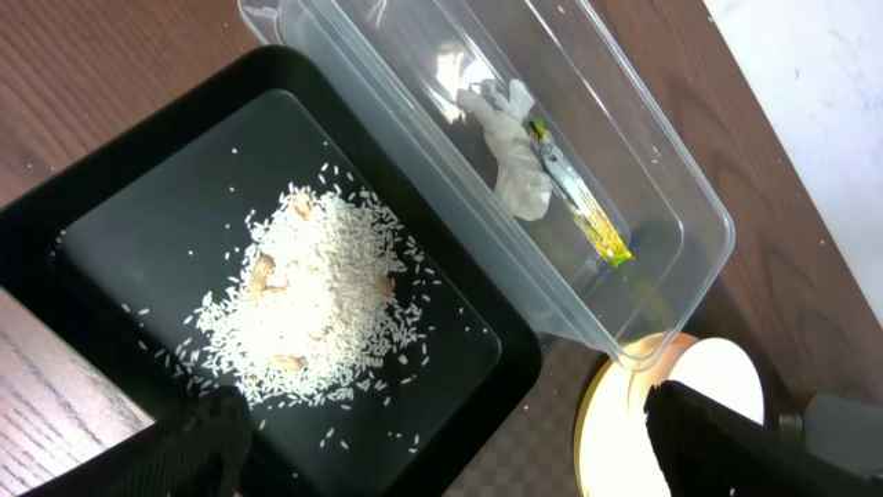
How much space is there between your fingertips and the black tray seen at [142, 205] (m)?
0.244 m.

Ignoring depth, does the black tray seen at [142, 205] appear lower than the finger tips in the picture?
No.

